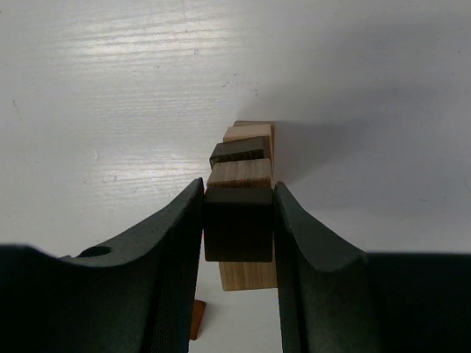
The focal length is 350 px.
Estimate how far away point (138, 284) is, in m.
0.06
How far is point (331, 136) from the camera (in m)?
0.25
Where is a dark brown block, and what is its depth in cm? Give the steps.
Position in the image: (237, 212)
Opposite edges: (238, 188), (238, 261)
Size in pixels = 261 - 188 = 73 px
Real size ≈ 3.1 cm
Distance = focal length · real size / size in pixels = 350 · 3.1 / 73 = 14.9 cm
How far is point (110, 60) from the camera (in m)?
0.25
